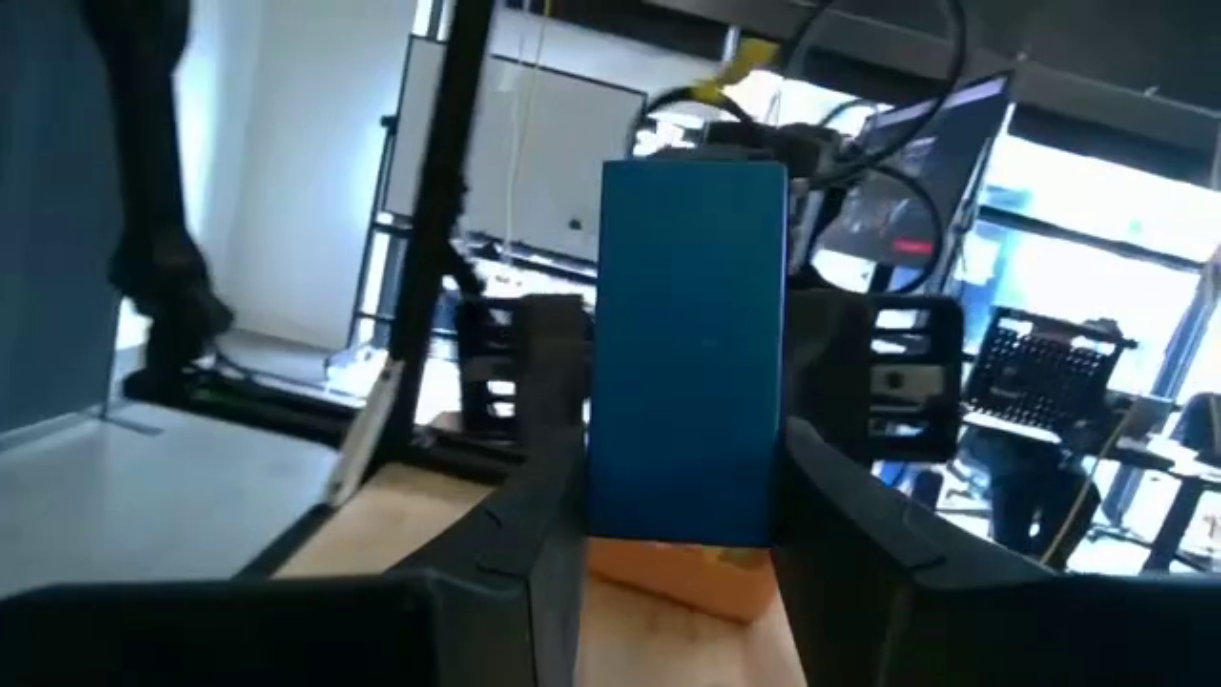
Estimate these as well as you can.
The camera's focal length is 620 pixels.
### Longest side of the blue rectangular wooden block — how long, in mm? Number only.
58

### Would the blue rectangular wooden block make it through a 15 mm-wide passage?
no

### Depth estimate for the blue rectangular wooden block, please. Give it in mm. Number only.
94

